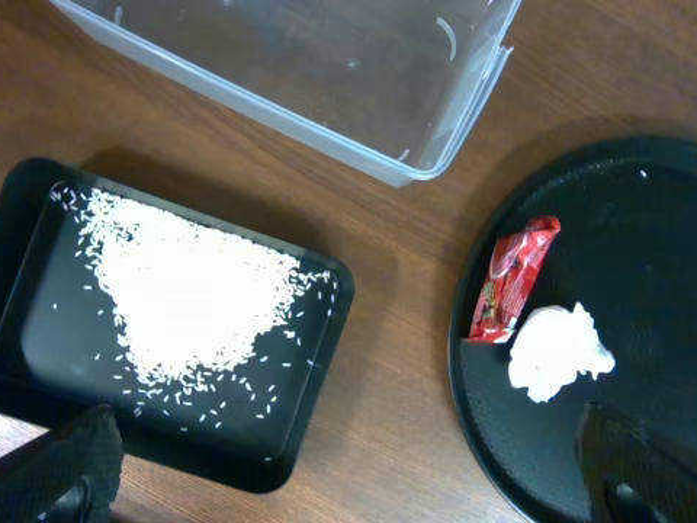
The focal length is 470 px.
Input: Need the red snack wrapper's length.
Output: Somewhere around 0.107 m.
